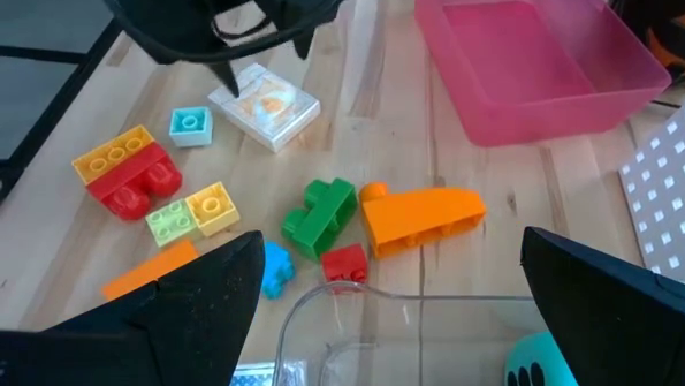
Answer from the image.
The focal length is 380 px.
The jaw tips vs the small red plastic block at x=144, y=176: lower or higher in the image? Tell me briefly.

In the image, the jaw tips appear lower than the small red plastic block at x=144, y=176.

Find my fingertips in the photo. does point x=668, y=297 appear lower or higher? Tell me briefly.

Point x=668, y=297 is lower in the photo.

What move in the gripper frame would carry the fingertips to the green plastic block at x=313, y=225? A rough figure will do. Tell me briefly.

Move 5 cm left, 7 cm down and 16 cm forward.

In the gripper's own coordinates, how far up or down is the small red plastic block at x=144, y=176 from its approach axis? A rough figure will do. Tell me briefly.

The gripper should go 5 cm down.

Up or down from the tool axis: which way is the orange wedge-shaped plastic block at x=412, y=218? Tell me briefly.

It's down.

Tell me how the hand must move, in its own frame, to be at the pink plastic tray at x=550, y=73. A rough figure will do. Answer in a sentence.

The move that takes the tool tip to the pink plastic tray, in its own frame, is 20 cm right, 3 cm up and 36 cm forward.

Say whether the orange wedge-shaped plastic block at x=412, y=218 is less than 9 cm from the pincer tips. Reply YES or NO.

NO

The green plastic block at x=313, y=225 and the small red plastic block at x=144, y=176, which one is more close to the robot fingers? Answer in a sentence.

Of the green plastic block at x=313, y=225 and the small red plastic block at x=144, y=176, the one with less distance to the fingertips is the green plastic block.

